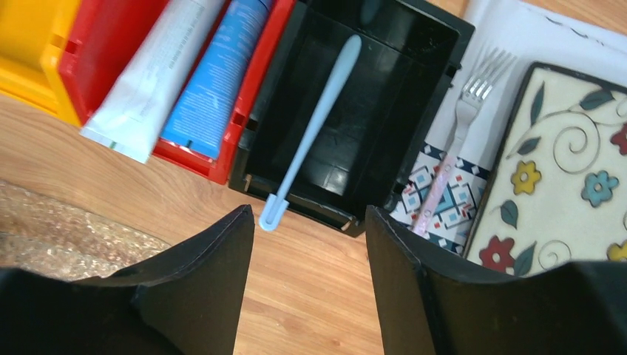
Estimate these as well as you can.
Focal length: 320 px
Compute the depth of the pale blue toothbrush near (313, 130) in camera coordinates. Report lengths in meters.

0.258

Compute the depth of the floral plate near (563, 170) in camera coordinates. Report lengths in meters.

0.306

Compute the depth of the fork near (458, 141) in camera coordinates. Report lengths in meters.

0.298

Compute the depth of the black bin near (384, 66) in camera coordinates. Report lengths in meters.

0.290

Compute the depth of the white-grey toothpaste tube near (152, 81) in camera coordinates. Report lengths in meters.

0.232

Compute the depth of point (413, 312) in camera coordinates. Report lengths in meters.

0.079

